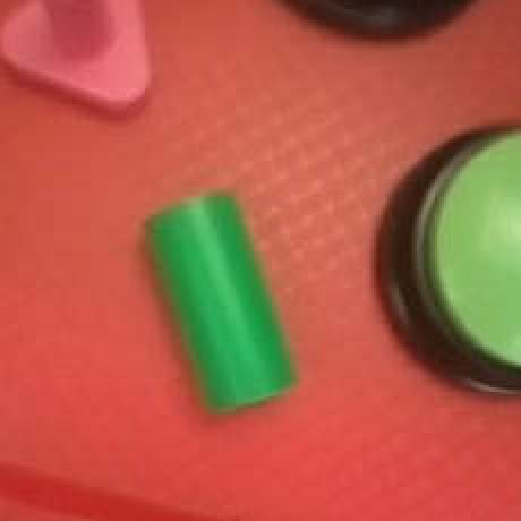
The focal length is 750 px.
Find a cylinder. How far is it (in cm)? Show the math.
Pixel: (211, 275)
Edges: (186, 203), (255, 402)
Apparent size = sqrt((255 - 186)^2 + (402 - 203)^2) = 211 px
True size ≈ 5.9 cm
Distance = focal length * true size / apparent size = 750 * 5.9 / 211 = 21.0 cm
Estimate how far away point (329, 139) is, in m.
0.244
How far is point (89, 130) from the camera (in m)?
0.236
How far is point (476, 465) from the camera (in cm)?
24.3
